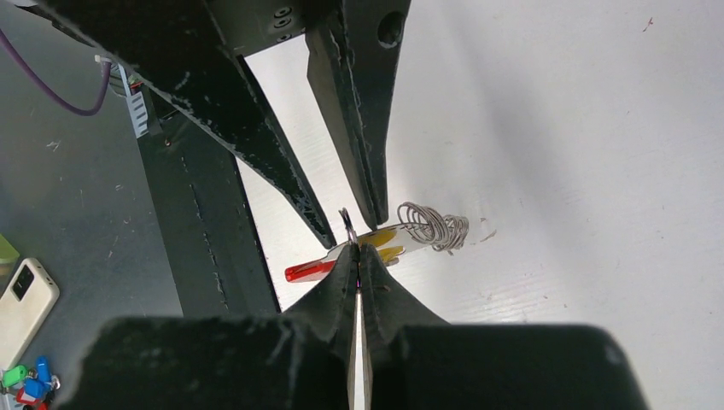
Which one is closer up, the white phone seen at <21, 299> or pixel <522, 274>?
It looks like pixel <522, 274> is nearer.
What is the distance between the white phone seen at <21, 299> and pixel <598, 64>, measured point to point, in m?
Estimated: 0.772 m.
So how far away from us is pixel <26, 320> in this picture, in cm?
Maybe 52.7 cm.
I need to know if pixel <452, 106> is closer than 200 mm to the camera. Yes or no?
no
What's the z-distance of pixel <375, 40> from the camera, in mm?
The camera is 91 mm from pixel <375, 40>.
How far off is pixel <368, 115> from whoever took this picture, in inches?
4.3 in from the camera.
